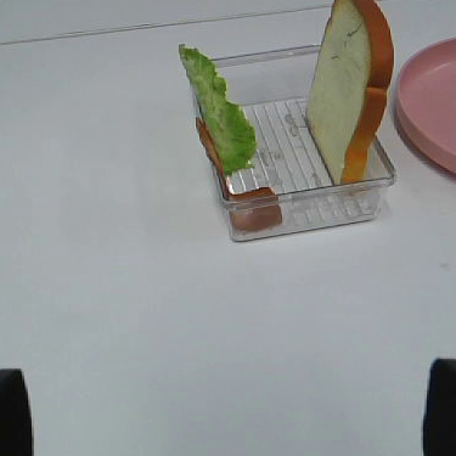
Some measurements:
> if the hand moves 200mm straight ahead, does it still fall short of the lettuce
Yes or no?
yes
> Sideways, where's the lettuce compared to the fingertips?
12mm to the right to line up with the lettuce.
